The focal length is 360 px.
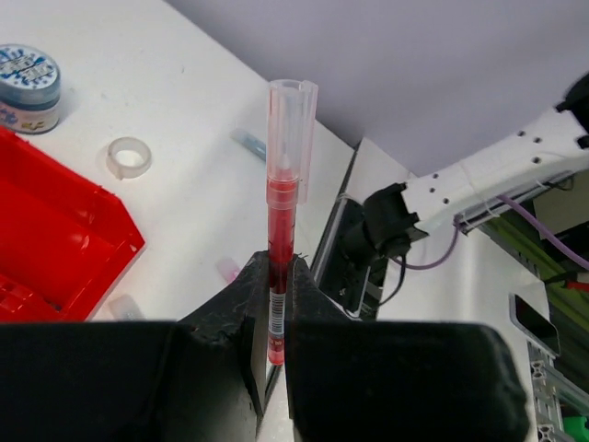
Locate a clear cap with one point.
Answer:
(281,184)

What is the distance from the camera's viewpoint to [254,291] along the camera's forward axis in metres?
0.102

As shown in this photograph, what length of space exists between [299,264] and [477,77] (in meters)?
0.639

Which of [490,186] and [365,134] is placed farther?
[365,134]

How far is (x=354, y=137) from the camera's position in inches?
30.47

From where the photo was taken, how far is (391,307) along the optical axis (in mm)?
587

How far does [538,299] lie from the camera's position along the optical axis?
0.846m

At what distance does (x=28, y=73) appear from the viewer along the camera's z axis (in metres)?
0.370

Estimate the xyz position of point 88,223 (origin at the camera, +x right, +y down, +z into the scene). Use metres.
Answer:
(-0.220, -0.001, 0.383)

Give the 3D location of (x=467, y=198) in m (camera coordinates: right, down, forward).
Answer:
(0.207, -0.031, 0.429)

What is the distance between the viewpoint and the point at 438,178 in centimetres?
45.1

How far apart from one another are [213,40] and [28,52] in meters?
0.353

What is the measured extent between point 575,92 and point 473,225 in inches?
17.89

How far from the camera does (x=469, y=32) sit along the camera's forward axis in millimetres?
575

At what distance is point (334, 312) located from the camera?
0.087 meters

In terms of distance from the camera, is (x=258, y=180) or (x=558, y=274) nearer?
(x=258, y=180)

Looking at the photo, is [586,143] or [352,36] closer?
[586,143]

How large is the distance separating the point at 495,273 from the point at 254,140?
0.606 m
